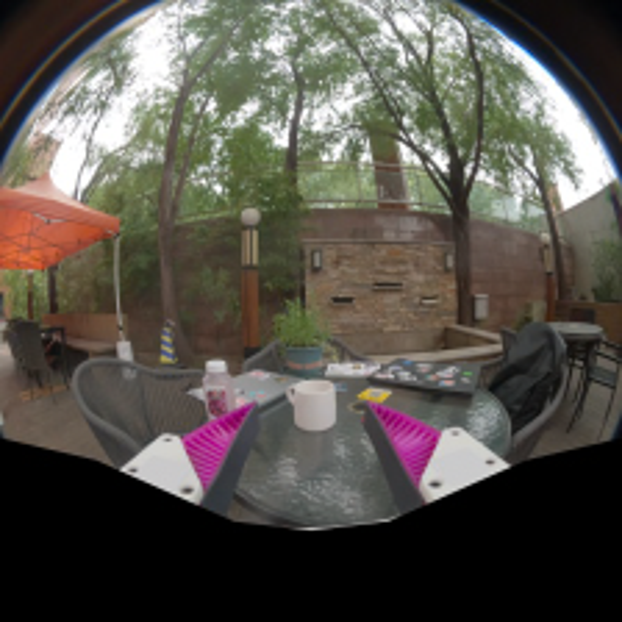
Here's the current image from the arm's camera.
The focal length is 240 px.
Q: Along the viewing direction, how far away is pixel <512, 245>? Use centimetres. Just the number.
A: 302.1
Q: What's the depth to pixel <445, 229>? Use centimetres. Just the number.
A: 328.6
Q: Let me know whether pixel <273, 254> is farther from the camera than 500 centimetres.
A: nope
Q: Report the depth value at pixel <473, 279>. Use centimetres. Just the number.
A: 311.4
